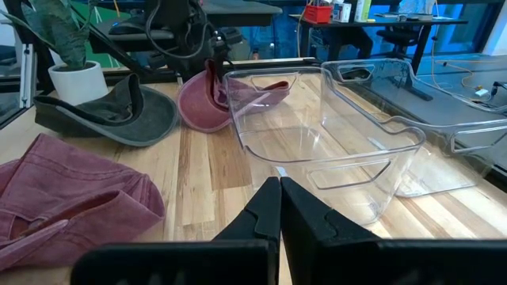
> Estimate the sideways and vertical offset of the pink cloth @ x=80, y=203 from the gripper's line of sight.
Needs 17.5 cm left and 8.0 cm down to point at the pink cloth @ x=80, y=203.
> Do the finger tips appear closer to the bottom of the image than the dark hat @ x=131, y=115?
Yes.
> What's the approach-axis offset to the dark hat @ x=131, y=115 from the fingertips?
Roughly 36.0 cm ahead of the tips.
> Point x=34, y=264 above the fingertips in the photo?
No.
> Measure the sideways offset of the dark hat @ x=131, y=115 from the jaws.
It's 24.3 cm left.
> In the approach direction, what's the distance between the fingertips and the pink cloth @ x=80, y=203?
10.5 cm from the fingertips.
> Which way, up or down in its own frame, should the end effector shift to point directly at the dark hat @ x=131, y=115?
For pointing at the dark hat @ x=131, y=115, the required vertical shift in the end effector's frame is down.
